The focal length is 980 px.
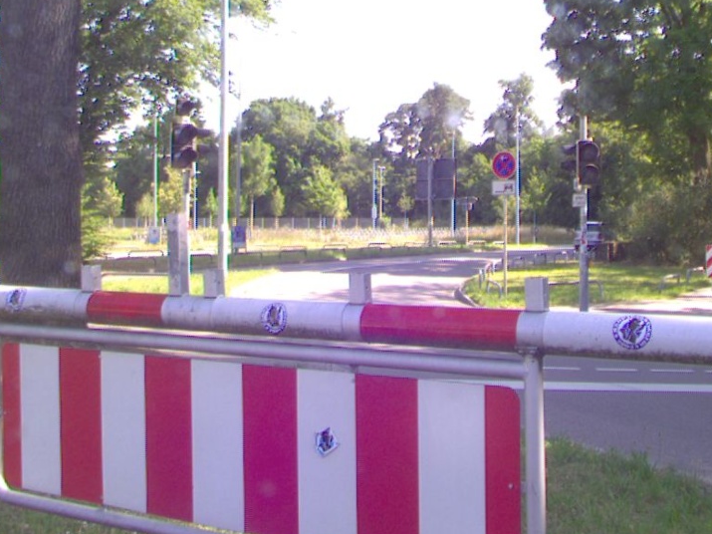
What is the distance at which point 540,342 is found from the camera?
47.3ft

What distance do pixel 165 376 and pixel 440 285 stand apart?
1868cm

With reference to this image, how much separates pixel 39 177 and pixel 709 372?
7906mm

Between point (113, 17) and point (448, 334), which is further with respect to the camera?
point (113, 17)

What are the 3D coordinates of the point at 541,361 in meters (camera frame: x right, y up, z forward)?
(2.27, -1.10, 11.99)

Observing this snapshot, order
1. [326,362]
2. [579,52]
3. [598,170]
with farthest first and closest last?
[579,52] → [598,170] → [326,362]

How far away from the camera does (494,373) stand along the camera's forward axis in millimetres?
10769

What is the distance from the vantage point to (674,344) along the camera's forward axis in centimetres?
1412

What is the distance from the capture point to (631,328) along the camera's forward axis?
53.7 ft

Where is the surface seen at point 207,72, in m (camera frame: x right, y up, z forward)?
(-5.13, 6.56, 33.87)

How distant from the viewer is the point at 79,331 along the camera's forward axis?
10.6 m

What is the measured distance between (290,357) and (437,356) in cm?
197

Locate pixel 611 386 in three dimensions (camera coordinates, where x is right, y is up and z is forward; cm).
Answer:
(264, -116, 1008)

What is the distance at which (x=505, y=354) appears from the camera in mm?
12639

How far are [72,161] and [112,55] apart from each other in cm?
1801

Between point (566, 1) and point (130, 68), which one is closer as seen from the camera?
point (130, 68)

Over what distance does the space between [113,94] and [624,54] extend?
899 inches

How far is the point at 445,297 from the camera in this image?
2378cm

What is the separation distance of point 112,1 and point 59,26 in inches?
767

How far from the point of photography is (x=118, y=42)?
28.9 m

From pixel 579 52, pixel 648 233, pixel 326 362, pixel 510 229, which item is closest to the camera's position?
pixel 326 362

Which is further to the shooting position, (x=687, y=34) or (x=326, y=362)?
(x=687, y=34)

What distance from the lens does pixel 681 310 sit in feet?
63.6
